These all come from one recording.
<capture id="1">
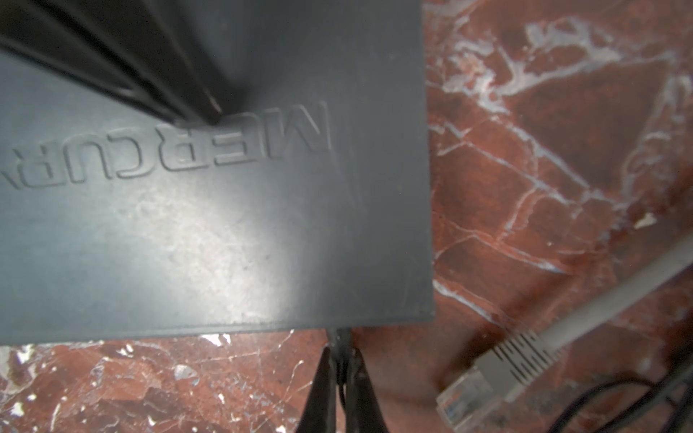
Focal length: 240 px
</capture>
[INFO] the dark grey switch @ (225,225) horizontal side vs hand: left
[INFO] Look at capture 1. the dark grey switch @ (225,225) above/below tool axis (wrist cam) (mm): 54 up
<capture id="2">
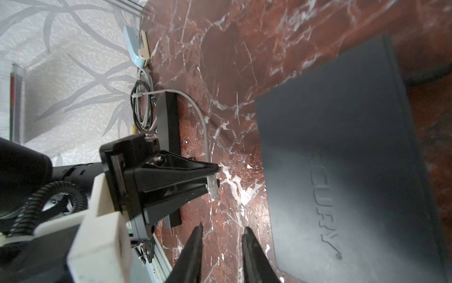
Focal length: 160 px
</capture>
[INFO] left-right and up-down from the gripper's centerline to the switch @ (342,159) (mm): 87 to the right / 27 up
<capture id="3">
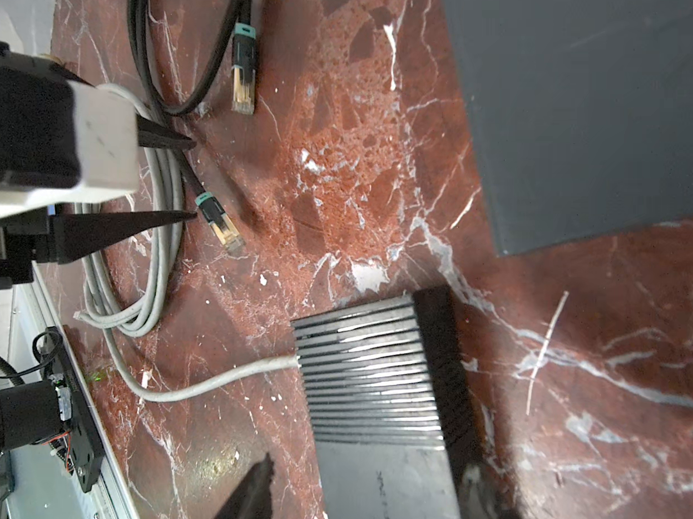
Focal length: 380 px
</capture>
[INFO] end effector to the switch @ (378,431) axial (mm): 39
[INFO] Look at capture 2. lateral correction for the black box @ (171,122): left
